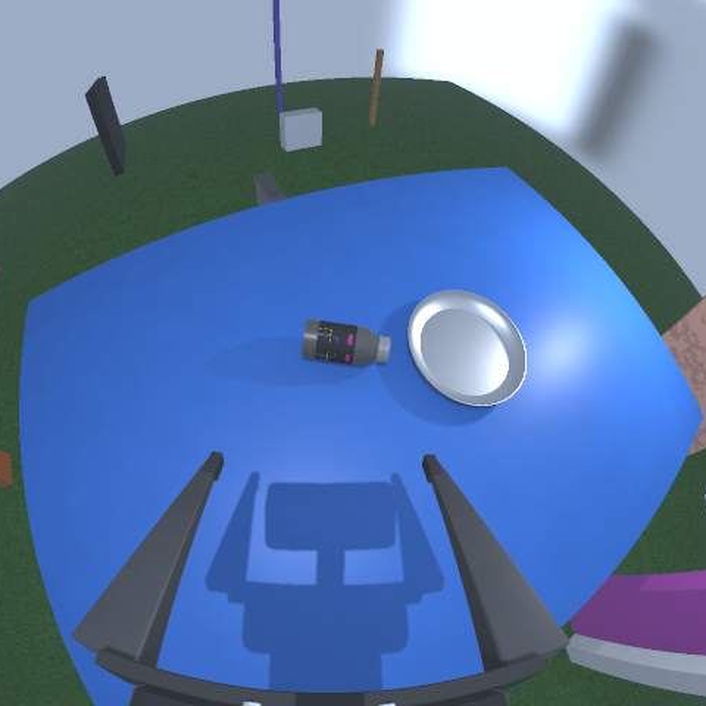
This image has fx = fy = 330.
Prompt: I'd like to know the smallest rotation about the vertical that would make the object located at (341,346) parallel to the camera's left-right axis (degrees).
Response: 6

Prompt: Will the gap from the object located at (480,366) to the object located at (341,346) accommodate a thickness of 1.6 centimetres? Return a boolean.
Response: true

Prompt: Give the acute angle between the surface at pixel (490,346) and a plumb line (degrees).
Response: 90

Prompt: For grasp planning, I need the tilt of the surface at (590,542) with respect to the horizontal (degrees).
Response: 0

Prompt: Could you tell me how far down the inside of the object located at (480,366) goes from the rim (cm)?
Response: 1.7

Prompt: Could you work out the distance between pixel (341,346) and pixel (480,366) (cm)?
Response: 18.7

